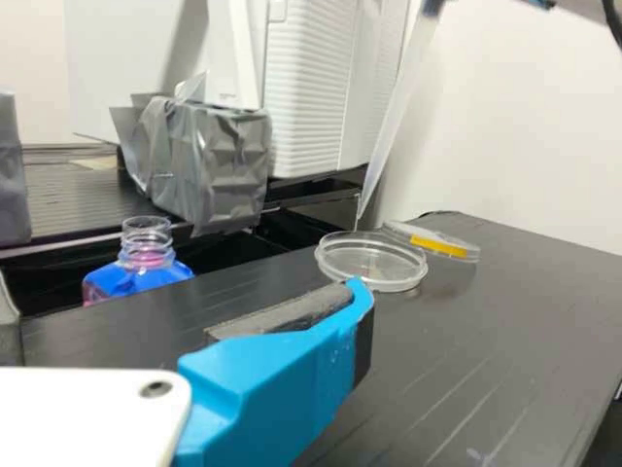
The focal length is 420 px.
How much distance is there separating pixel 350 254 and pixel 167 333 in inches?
7.53

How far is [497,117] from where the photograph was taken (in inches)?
25.05

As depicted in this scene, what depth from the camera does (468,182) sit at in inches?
26.67

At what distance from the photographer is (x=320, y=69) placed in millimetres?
492

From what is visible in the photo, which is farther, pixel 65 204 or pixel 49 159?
pixel 49 159

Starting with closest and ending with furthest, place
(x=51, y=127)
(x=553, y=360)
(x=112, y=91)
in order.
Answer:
(x=553, y=360) → (x=112, y=91) → (x=51, y=127)

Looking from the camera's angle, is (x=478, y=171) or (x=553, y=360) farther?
(x=478, y=171)

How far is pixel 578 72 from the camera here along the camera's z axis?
560 mm

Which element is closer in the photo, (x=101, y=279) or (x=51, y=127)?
(x=101, y=279)

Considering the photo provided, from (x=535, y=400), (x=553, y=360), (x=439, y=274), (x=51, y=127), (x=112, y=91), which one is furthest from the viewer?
(x=51, y=127)

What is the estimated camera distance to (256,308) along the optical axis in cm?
28.1

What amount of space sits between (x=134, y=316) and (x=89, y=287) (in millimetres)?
96

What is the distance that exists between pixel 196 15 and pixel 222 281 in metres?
0.34

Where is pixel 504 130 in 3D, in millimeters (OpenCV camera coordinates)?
(285, -152, 630)

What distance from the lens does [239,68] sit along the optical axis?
1.363 ft

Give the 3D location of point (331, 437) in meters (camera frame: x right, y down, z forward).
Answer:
(0.009, 0.087, 0.183)

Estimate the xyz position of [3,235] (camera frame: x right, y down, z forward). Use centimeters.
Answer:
(-23.8, 0.2, 33.1)

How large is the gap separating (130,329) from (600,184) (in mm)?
587

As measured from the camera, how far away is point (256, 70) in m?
0.46

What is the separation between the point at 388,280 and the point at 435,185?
41.8 centimetres

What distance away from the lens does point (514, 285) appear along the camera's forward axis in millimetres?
372

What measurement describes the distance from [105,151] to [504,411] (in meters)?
0.79

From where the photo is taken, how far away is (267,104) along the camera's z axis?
0.47 meters
